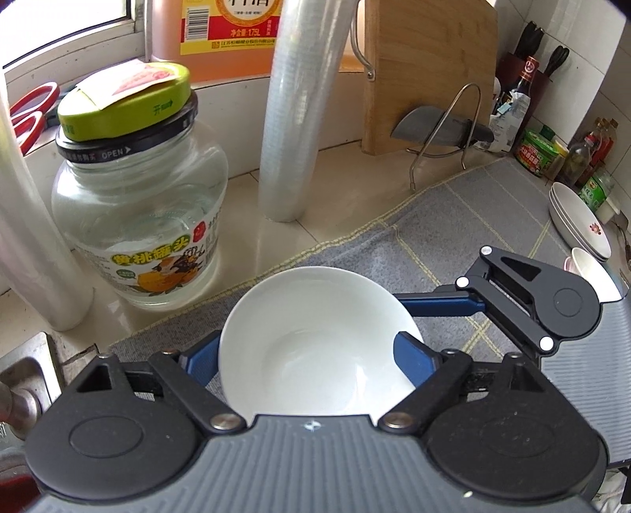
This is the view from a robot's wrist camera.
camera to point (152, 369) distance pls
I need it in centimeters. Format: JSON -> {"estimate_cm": 8.2}
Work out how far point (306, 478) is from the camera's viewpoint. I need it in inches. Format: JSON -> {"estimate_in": 1.7}
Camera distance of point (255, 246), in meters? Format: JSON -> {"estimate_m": 0.245}
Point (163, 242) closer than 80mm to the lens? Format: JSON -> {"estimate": false}
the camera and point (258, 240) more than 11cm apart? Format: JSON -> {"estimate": true}
